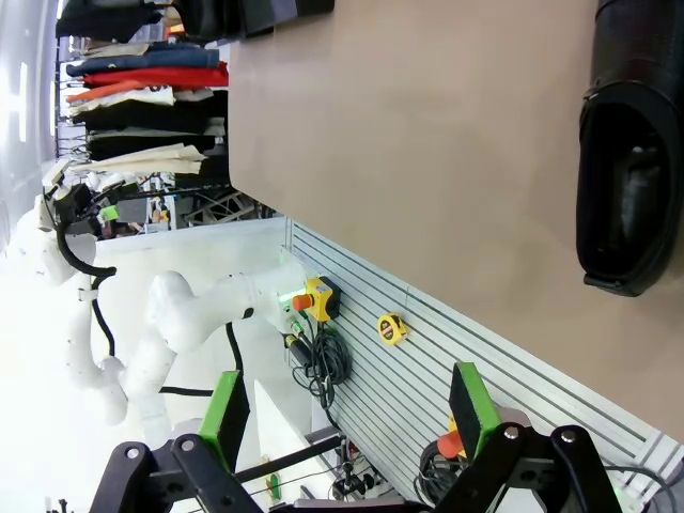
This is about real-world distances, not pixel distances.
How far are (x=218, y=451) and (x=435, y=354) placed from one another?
0.61m

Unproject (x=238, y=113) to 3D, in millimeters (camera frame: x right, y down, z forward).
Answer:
(-264, -378, 911)

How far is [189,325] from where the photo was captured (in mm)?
837

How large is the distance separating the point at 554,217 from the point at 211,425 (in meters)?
0.31

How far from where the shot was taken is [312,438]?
1090 mm

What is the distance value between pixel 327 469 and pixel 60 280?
0.80 m

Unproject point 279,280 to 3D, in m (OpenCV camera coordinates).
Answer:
(-0.163, 0.044, 0.983)

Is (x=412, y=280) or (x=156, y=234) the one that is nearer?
(x=412, y=280)

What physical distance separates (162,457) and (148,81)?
5.894ft

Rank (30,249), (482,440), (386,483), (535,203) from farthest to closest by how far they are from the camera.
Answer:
(386,483), (30,249), (535,203), (482,440)

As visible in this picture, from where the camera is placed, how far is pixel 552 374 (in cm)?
46.3

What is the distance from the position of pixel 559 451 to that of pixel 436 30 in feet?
1.37

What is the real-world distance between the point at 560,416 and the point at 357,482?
1.979 feet

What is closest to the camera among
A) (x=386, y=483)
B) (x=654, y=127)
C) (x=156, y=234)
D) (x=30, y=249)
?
(x=654, y=127)

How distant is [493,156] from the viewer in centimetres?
34.8

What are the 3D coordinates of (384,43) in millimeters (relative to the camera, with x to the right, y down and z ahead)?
(52, -280, 438)

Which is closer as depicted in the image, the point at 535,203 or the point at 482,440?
the point at 482,440

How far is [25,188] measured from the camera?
134.21 inches

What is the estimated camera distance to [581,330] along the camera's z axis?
295 millimetres

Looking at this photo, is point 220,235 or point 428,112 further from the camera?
point 220,235

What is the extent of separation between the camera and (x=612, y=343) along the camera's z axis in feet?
0.88

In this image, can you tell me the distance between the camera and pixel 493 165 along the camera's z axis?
351mm

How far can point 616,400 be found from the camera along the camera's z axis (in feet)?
0.88
